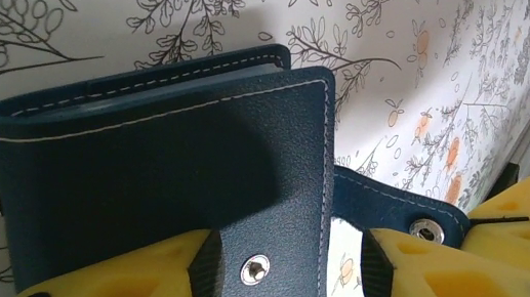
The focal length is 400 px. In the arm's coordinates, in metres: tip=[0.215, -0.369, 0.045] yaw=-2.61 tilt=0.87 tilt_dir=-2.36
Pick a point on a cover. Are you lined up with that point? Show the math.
Cover: at (158, 172)
Going straight down, the gripper lands at: (259, 230)
Error right in the picture ≈ -0.024 m
Error up in the picture ≈ 0.024 m
Picture right, in the arm's axes = (cos(yaw), sin(yaw)) = (cos(-2.61), sin(-2.61)) = (-0.862, -0.507)
Picture up, in the arm's axes = (-sin(yaw), cos(yaw)) = (0.507, -0.862)
Move = error right * picture right + error up * picture up = -0.024 * (-0.862, -0.507) + 0.024 * (0.507, -0.862) = (0.033, -0.009) m
Target = tip + move = (0.215, -0.369) + (0.033, -0.009) = (0.248, -0.378) m
Distance to move = sqrt(0.033^2 + (-0.009)^2) = 0.034 m
Lined up (within 0.02 m)? 0.034 >= 0.02, so no
